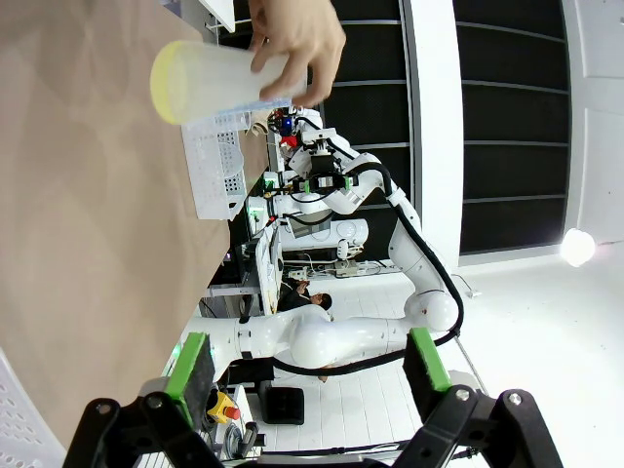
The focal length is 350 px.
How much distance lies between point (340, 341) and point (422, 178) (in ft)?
13.060

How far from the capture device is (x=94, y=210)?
0.349m

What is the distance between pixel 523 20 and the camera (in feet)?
12.039

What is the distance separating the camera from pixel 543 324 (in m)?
3.443

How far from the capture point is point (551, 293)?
3939mm

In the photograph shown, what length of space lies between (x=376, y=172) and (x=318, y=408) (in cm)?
273.4

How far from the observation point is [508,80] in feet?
13.113

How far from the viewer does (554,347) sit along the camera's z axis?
3.065m

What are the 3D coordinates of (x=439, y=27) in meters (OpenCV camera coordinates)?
(1.615, -2.666, 3.656)

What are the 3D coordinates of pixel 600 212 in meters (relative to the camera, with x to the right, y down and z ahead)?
(4.423, -0.434, 4.072)

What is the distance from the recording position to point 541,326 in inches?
135.03

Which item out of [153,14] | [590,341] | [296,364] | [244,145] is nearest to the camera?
[153,14]

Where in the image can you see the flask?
(219,79)

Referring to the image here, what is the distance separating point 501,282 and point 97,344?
4996 millimetres

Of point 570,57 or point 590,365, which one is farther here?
point 570,57

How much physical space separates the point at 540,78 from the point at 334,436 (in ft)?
17.295

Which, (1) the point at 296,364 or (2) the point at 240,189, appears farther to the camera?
(2) the point at 240,189

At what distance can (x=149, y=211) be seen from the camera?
1.629 ft
